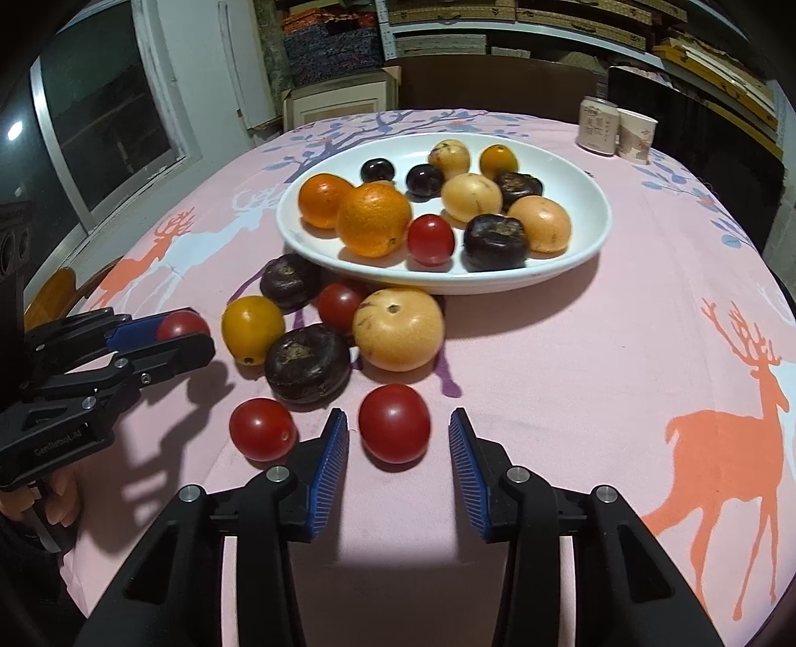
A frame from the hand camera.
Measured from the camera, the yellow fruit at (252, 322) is 14.2 cm away.
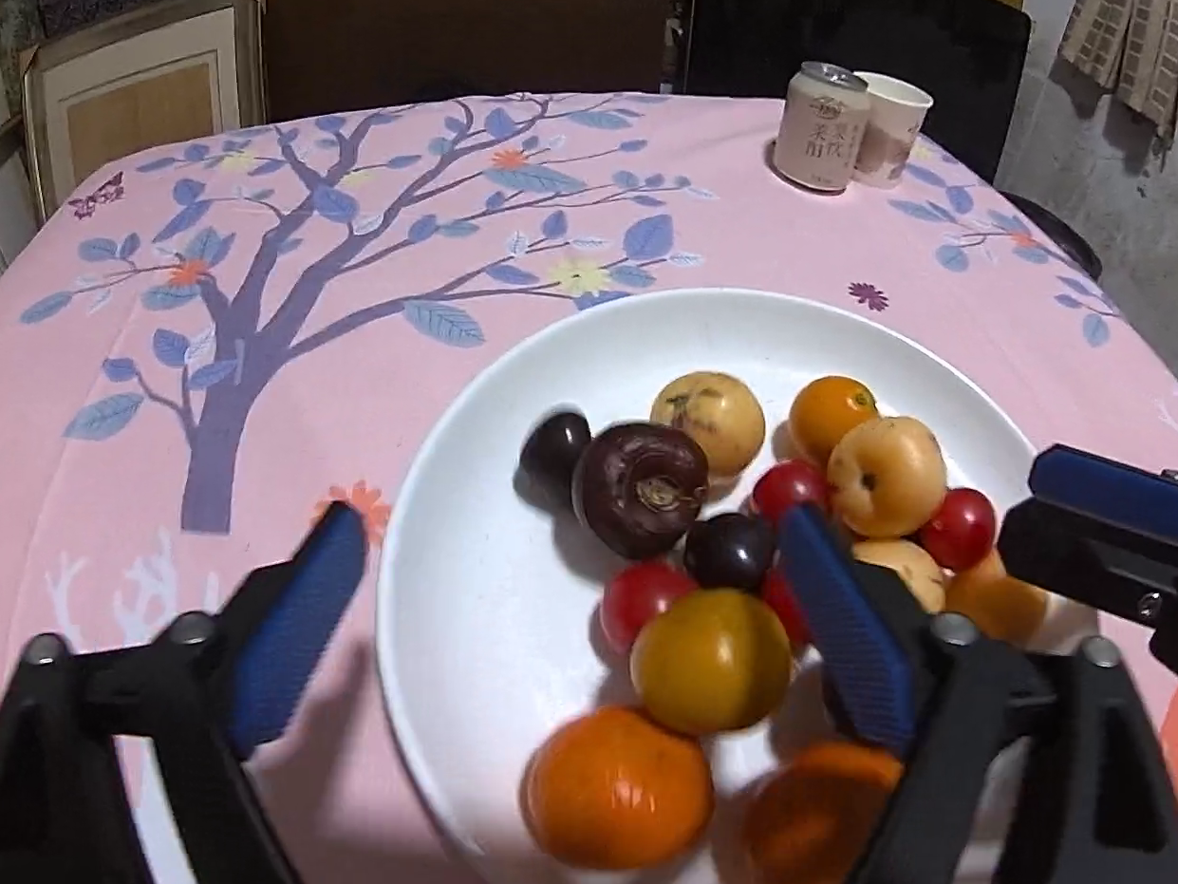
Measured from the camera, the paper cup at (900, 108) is 37.0 cm away.
